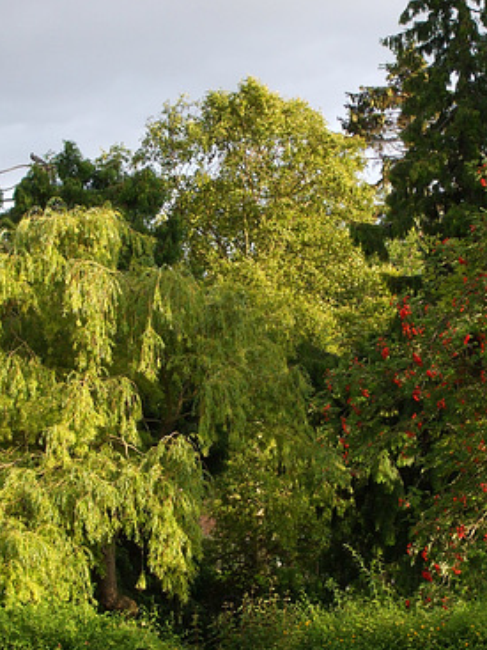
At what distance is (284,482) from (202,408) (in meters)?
2.50

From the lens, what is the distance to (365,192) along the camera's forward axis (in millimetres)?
27942

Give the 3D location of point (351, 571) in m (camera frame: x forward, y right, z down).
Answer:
(18.60, 1.93, 4.41)

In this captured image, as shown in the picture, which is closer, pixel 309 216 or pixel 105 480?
pixel 105 480

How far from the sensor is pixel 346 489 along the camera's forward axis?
18016 mm

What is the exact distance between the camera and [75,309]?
14007 millimetres

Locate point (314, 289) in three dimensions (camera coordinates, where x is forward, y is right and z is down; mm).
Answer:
(26481, 1787, -889)

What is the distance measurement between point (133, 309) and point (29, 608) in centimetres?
474

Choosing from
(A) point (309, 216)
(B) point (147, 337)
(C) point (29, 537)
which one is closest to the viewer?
(C) point (29, 537)

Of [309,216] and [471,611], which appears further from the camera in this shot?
[309,216]

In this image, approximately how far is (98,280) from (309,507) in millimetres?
5216

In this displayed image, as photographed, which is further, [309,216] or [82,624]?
[309,216]

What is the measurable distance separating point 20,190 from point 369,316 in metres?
7.93

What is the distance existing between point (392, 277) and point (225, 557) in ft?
20.8

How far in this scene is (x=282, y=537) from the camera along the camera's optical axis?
1822 cm

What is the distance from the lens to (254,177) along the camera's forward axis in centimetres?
2733

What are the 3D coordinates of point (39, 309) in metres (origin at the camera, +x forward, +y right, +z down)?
(14.37, -2.73, -0.21)

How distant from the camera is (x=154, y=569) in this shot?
544 inches

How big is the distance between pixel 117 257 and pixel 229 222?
38.2ft

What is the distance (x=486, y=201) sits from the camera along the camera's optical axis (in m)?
16.9

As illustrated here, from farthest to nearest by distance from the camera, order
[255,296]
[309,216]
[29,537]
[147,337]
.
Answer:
[309,216]
[255,296]
[147,337]
[29,537]

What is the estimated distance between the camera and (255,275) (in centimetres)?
2399

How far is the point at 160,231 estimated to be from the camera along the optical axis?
2015 centimetres
